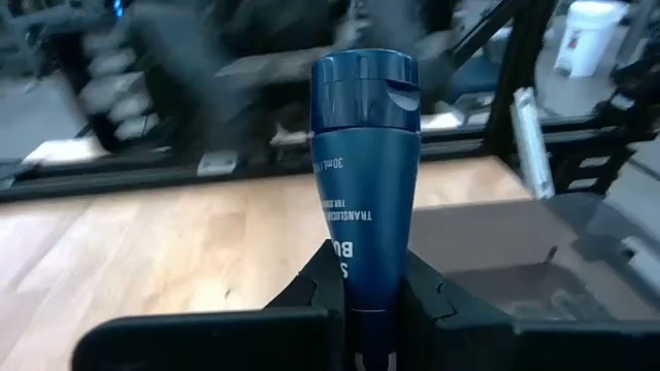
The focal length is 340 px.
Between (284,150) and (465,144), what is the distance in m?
0.287

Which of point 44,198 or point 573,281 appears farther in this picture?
point 44,198

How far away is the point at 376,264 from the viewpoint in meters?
0.077

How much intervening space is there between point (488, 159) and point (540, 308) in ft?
0.908

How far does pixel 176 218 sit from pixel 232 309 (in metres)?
0.164

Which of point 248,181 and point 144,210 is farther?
point 248,181

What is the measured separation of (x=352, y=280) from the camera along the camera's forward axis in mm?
76

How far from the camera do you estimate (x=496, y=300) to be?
12.26 inches

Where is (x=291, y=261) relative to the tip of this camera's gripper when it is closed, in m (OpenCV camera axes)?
(-0.055, 0.059, 0.251)

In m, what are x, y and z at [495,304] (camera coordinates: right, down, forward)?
(0.151, 0.107, 0.309)

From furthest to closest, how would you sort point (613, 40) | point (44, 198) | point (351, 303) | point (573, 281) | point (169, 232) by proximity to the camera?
point (613, 40), point (44, 198), point (169, 232), point (573, 281), point (351, 303)

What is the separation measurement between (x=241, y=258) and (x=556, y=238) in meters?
0.324

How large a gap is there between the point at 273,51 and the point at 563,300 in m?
0.332

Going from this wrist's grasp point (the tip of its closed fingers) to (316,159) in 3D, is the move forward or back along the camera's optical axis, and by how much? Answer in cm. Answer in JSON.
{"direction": "back", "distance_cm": 2.8}

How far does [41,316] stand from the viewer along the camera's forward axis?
0.311 metres

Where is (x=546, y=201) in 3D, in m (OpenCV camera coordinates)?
(0.193, 0.011, 0.300)

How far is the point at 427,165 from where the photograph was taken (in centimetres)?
51.2

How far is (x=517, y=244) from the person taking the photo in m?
0.324

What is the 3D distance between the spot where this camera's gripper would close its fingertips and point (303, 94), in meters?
0.086

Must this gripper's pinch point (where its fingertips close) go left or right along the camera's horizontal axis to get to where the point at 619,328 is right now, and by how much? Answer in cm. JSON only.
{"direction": "right", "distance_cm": 2.0}

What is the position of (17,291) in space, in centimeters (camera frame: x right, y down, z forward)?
(-32.1, 10.4, 33.6)

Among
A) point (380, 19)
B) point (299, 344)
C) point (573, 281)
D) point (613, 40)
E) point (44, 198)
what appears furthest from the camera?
point (613, 40)

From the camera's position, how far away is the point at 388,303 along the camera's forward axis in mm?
78

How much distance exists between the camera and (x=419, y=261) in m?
0.085

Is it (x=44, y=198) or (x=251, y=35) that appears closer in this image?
(x=251, y=35)

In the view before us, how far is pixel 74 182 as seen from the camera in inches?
18.36

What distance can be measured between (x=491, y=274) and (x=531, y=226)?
2.41 inches
